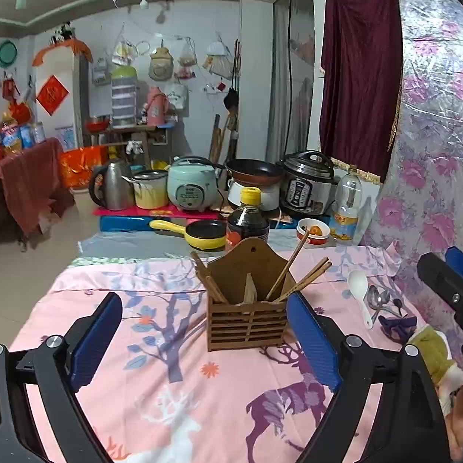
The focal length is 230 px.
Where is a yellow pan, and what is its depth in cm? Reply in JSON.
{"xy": [205, 235], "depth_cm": 72.1}
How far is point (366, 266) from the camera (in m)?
0.59
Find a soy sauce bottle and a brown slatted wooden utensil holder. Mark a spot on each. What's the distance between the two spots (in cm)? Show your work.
Soy sauce bottle: at (246, 222), depth ≈ 36.9 cm
Brown slatted wooden utensil holder: at (259, 324), depth ≈ 35.4 cm
Offset across the image ≈ 17.2 cm
Depth offset = 36.9 − 35.4 = 1.5 cm
Distance = √(offset across the image² + depth offset²) = √(17.2² + 1.5²) = 17.3 cm
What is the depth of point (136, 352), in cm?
35.7
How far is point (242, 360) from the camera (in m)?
0.36
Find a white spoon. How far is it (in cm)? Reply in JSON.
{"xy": [357, 280], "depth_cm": 50.8}
